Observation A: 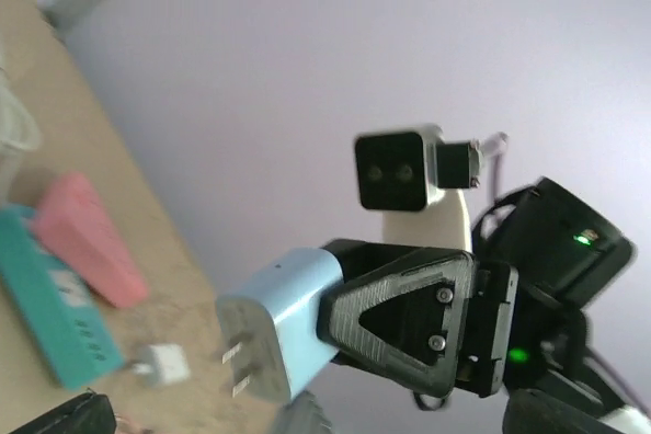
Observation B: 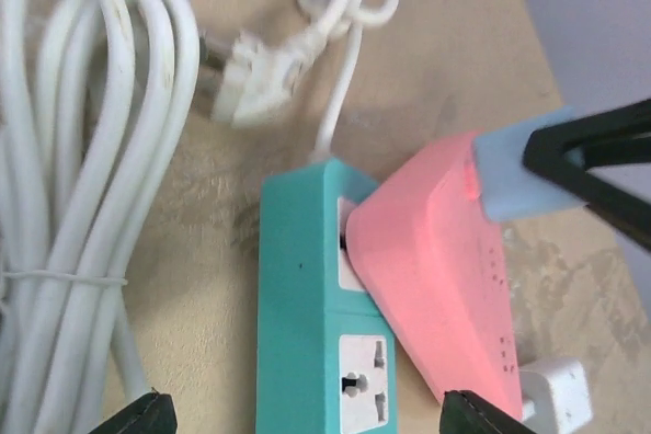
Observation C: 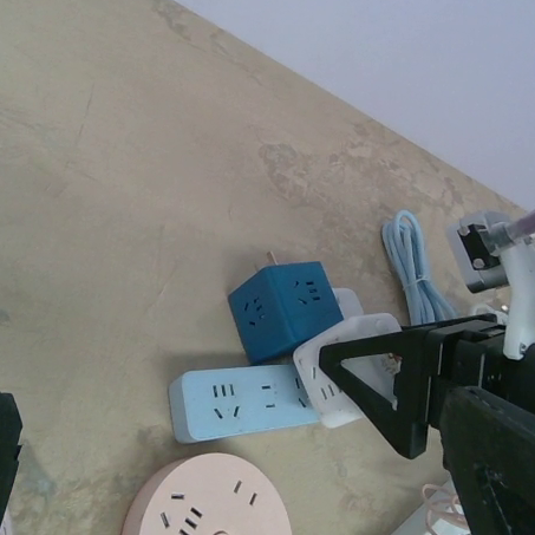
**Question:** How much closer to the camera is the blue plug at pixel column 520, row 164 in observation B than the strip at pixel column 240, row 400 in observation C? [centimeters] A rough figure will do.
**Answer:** 12 cm.

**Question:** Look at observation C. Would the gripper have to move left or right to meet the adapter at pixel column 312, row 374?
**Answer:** Right.

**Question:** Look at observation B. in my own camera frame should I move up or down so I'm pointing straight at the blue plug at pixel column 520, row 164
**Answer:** Up.

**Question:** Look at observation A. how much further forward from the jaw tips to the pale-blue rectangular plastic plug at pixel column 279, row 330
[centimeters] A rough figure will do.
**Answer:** Around 4 cm.

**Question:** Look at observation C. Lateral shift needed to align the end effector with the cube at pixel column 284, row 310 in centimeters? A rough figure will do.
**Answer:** Right: 4 cm.

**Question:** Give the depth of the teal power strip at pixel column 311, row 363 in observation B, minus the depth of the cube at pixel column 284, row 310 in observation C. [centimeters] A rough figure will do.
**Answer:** -19 cm.

